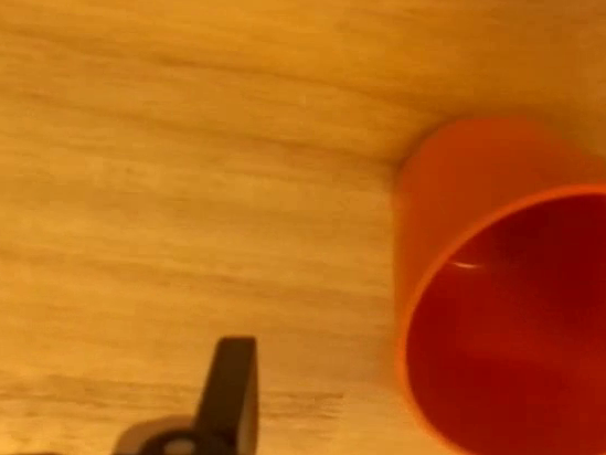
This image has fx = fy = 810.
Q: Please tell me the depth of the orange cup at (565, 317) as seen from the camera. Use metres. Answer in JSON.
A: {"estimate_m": 0.218}
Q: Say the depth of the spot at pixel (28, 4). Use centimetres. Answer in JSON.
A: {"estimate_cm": 22.3}
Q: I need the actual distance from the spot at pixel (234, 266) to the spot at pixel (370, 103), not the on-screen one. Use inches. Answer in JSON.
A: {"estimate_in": 2.7}
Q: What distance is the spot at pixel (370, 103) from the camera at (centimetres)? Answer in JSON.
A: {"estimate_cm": 23.6}
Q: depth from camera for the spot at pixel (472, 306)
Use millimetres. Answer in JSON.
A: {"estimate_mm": 234}
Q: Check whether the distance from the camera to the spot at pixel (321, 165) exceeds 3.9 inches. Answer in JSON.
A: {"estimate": true}
